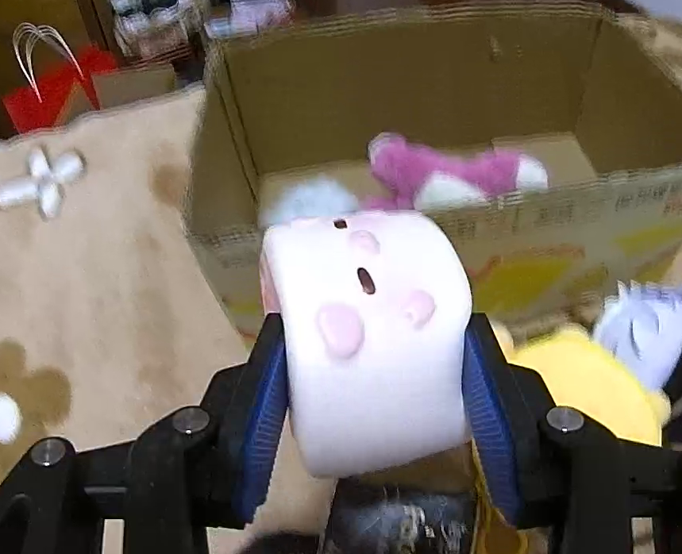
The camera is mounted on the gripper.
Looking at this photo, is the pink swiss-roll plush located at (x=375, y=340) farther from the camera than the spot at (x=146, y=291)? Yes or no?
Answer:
no
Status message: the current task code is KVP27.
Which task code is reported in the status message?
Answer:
The reported task code is KVP27.
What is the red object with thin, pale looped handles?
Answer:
A red gift or shopping bag.
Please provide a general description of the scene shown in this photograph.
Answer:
A black gripper with blue inner pads holds a pale, rounded plush toy with a simple face. Behind it is an open cardboard box containing further soft toys, and more items lie around the box. A red bag with pale handles is visible in the background.
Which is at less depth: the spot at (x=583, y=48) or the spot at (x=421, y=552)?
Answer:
the spot at (x=421, y=552)
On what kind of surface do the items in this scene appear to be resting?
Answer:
The items appear to be resting on a soft beige surface with brown patches.
